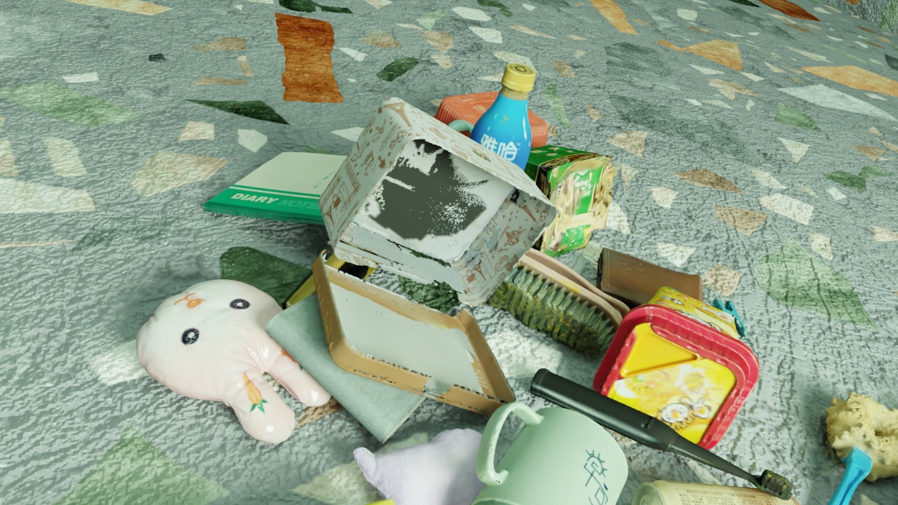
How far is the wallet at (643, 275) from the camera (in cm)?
72.4
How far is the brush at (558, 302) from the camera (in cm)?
65.1
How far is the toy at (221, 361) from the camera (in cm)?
52.2
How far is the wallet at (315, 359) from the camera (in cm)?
53.4
